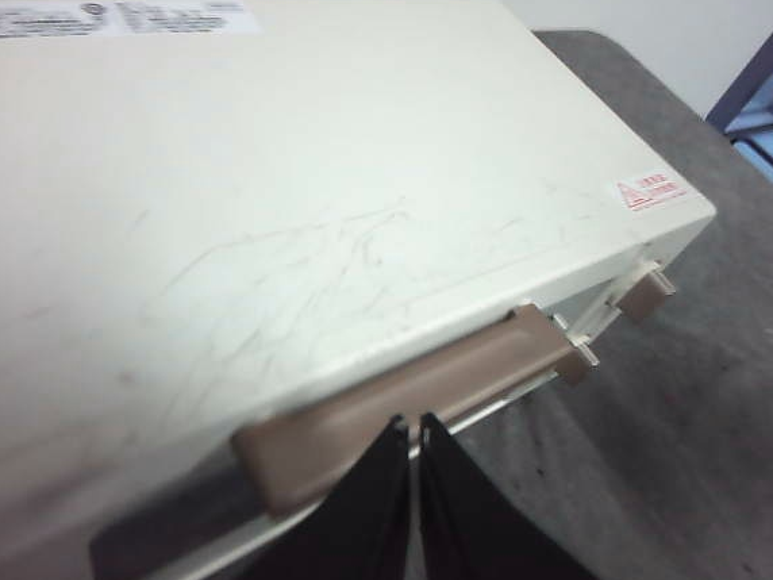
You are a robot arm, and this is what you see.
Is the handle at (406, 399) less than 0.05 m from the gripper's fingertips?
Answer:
no
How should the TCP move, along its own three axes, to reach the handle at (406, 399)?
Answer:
left: 0.003 m; down: 0.037 m; forward: 0.065 m
